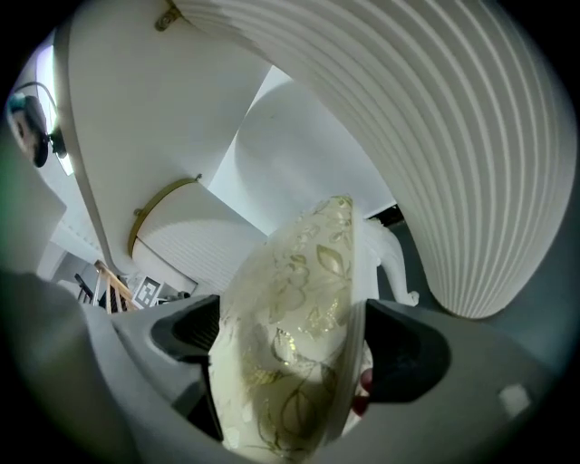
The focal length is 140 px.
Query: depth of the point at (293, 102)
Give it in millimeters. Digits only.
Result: 353
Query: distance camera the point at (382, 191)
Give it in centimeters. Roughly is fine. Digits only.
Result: 47
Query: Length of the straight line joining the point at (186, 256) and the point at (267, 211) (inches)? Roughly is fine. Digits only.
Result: 19
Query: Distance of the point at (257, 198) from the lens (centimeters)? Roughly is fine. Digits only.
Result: 69
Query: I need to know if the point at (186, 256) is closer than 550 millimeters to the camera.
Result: yes
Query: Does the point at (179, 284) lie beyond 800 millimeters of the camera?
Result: no
